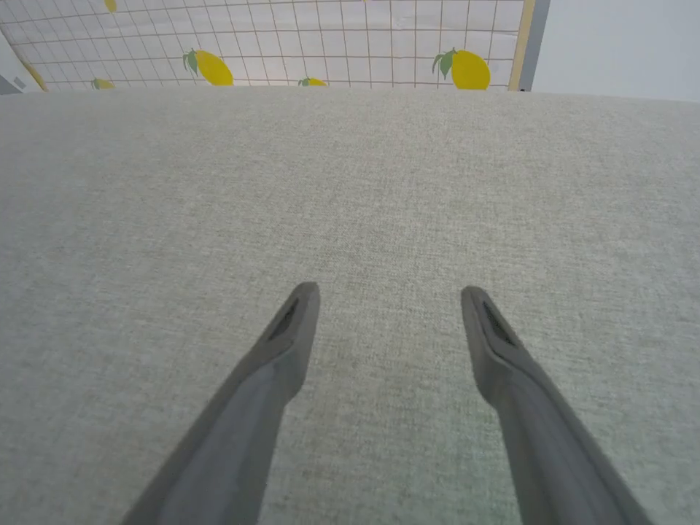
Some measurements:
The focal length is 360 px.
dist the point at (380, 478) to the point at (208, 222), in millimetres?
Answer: Measured point to point, the point at (380, 478) and the point at (208, 222) are 138 mm apart.
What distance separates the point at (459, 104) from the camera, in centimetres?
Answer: From the lens, the point at (459, 104) is about 26.0 cm away.
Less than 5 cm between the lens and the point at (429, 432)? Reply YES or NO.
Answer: NO.
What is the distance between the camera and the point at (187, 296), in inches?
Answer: The distance from the camera to the point at (187, 296) is 5.9 in.
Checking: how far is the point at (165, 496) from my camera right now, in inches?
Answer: Relative to the camera, the point at (165, 496) sits at a depth of 2.1 in.
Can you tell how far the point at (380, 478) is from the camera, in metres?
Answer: The point at (380, 478) has a depth from the camera of 0.100 m.
